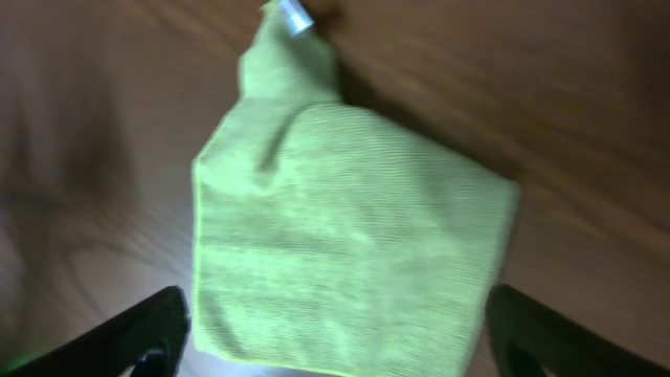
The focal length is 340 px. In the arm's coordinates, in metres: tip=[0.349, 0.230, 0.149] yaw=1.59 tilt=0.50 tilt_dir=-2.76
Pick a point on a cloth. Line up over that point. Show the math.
Cloth: pixel (354, 219)
Going straight down, the gripper lands at: (369, 248)
Error right in the picture ~ -0.010 m
Error up in the picture ~ 0.018 m
Picture right, in the arm's axes = (cos(yaw), sin(yaw)) = (cos(1.59), sin(1.59)) = (-0.019, 1.000)
Picture up, in the arm's axes = (-sin(yaw), cos(yaw)) = (-1.000, -0.019)
Move = error right * picture right + error up * picture up = -0.010 * (-0.019, 1.000) + 0.018 * (-1.000, -0.019) = (-0.018, -0.010) m
Goal = tip + move = (0.349, 0.230) + (-0.018, -0.010) = (0.331, 0.220) m
Length of the move = sqrt((-0.018)**2 + (-0.010)**2) = 0.021 m
Lined up to begin with (within 0.02 m)? 0.021 >= 0.02, so no
